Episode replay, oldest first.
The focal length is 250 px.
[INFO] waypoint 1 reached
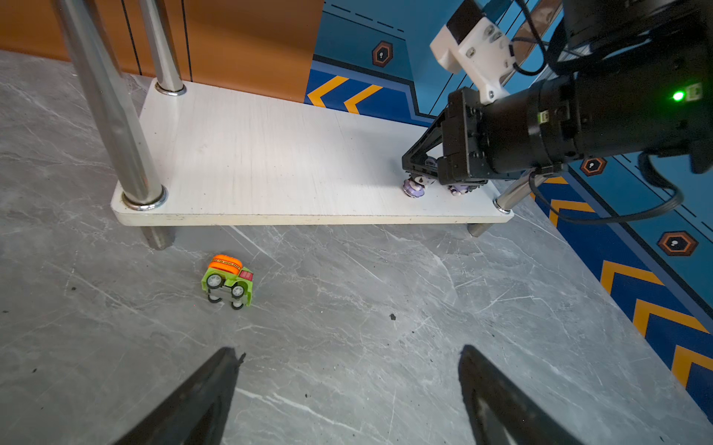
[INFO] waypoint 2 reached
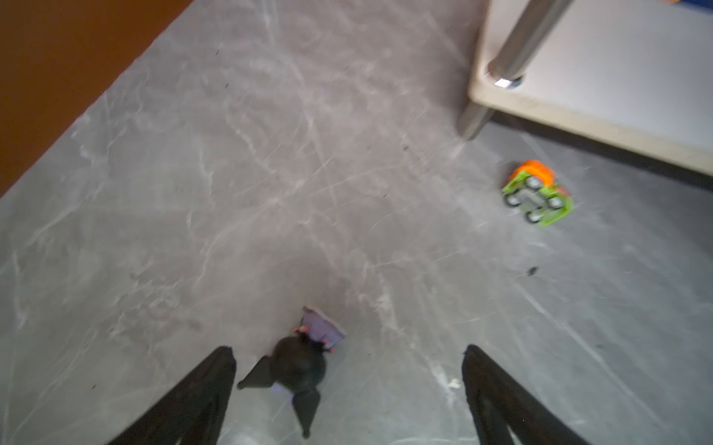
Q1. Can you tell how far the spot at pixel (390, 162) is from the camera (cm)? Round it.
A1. 25 cm

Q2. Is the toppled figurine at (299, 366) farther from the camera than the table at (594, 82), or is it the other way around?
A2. the table

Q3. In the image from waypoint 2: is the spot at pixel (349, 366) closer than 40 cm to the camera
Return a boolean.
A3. true

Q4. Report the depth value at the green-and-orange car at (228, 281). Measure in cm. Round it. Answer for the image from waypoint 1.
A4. 23 cm

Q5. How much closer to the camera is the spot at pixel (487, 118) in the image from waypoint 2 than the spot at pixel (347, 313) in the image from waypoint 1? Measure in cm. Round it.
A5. 4 cm

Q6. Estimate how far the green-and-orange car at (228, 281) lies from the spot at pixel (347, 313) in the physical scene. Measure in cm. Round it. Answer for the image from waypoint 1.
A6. 13 cm

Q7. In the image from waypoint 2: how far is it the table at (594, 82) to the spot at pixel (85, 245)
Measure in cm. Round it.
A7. 44 cm

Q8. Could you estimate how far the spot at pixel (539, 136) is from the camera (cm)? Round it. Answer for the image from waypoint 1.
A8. 17 cm

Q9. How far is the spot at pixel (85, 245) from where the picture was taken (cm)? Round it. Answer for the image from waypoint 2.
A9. 20 cm

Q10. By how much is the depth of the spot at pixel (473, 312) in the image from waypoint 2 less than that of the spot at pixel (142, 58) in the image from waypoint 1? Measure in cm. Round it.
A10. 21 cm

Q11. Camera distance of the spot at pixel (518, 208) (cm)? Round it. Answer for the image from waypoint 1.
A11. 55 cm

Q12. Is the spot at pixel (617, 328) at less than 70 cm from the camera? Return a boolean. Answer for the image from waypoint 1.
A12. true

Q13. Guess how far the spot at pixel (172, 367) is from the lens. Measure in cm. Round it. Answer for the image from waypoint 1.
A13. 21 cm

